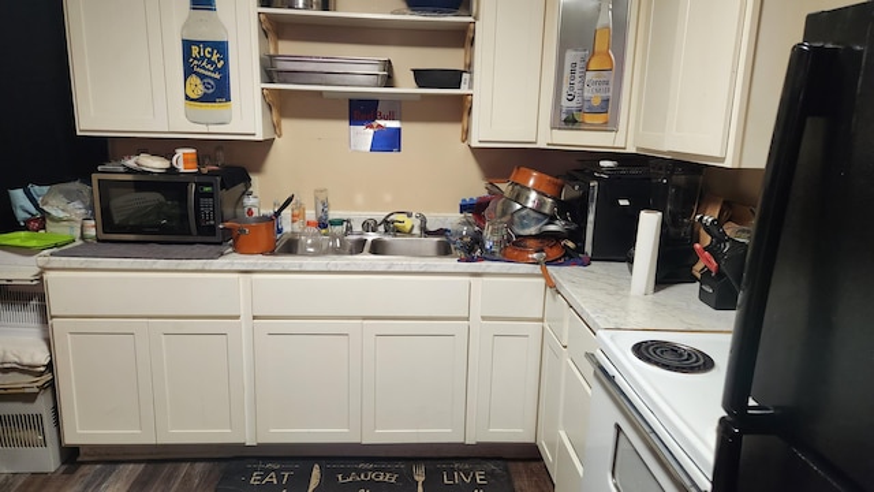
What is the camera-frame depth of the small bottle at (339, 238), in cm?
250.6
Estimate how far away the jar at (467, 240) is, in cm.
243.0
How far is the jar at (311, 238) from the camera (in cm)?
250.6
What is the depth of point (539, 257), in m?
2.189
